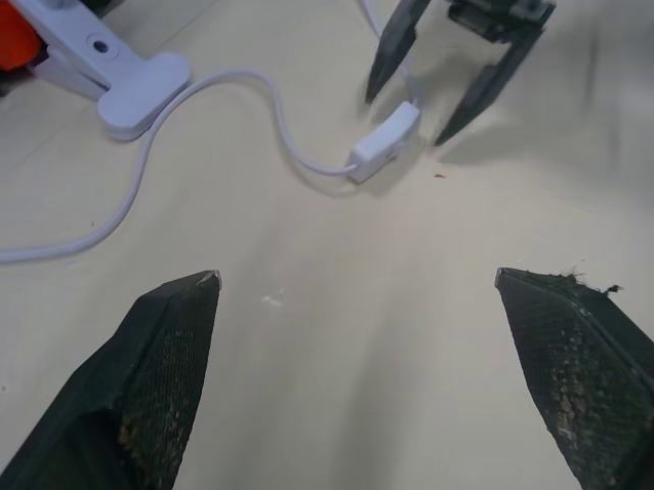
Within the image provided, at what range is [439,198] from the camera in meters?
0.240

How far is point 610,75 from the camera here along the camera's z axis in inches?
11.66

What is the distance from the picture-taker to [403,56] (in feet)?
0.807

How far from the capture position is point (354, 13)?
1.040ft

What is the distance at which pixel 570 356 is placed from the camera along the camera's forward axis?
0.072 meters

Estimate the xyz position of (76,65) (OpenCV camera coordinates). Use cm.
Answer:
(-16.4, -11.8, 26.1)

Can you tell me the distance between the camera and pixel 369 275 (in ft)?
0.701

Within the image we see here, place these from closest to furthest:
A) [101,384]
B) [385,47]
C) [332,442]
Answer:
[101,384]
[332,442]
[385,47]

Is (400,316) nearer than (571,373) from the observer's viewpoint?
No

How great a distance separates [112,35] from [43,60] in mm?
55

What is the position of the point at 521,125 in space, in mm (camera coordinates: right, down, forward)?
(130, -80, 269)

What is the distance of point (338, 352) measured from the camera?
0.194 m

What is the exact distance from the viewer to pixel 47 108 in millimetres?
268

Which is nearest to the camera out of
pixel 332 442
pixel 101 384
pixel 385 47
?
pixel 101 384

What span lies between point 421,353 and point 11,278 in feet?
0.690

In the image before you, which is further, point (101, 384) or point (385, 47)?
point (385, 47)

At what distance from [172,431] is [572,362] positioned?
0.073 m

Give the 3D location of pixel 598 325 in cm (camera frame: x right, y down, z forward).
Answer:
(4.5, 1.4, 6.7)

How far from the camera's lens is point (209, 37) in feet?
1.000

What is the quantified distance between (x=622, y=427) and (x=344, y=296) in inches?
5.92

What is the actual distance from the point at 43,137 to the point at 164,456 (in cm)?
26.4

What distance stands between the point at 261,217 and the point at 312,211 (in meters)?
0.029

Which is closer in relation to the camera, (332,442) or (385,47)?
(332,442)
